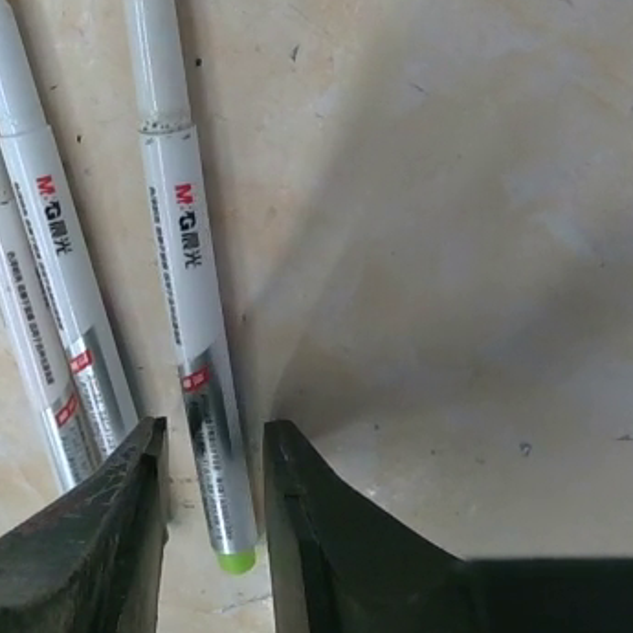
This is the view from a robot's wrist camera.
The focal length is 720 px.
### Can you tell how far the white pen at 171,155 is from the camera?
around 0.120m

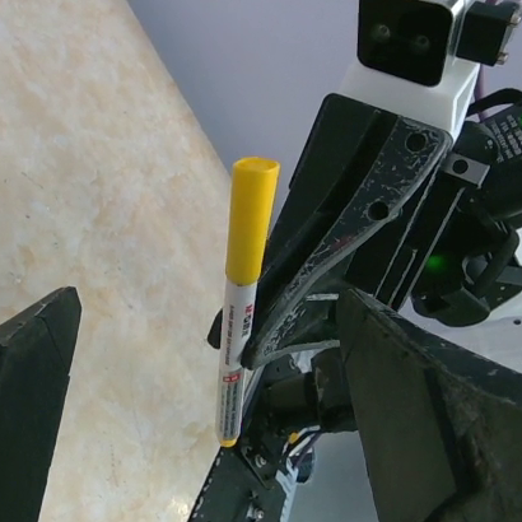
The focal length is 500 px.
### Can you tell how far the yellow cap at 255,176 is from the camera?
around 0.129m

